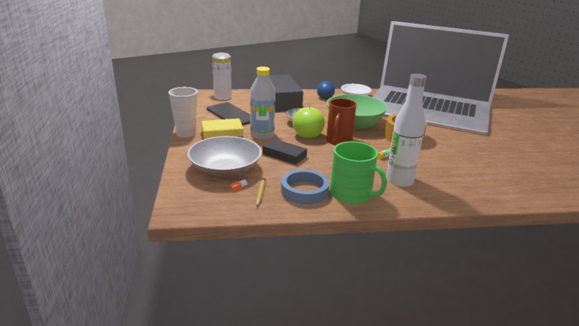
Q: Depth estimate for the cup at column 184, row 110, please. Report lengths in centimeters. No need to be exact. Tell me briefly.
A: Along the camera's viewing axis, the cup at column 184, row 110 is 107 centimeters out.
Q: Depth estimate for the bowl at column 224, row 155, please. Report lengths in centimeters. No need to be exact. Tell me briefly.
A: Along the camera's viewing axis, the bowl at column 224, row 155 is 102 centimeters out.
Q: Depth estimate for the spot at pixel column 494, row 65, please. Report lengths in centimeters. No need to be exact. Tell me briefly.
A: Along the camera's viewing axis, the spot at pixel column 494, row 65 is 133 centimeters out.
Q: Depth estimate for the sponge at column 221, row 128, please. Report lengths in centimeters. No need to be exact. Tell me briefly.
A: Along the camera's viewing axis, the sponge at column 221, row 128 is 109 centimeters out.
